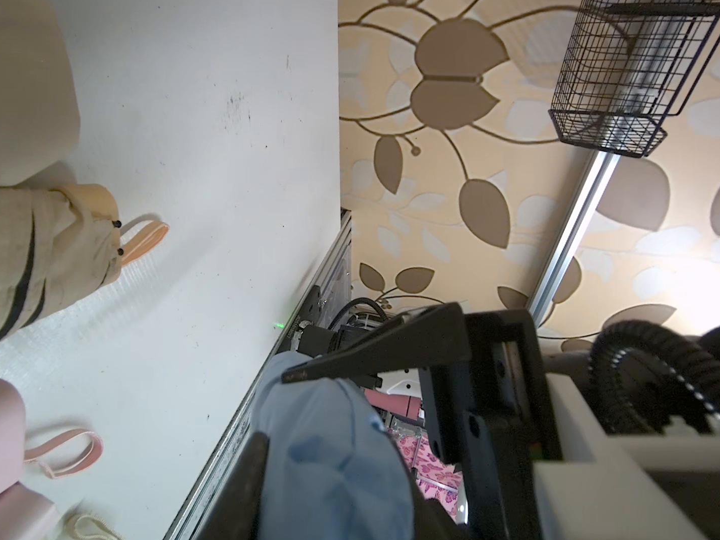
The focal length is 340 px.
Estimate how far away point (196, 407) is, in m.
0.33
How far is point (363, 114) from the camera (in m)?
0.62
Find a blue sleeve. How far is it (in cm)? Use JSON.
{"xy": [335, 502], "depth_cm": 6.8}
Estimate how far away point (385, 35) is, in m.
0.54
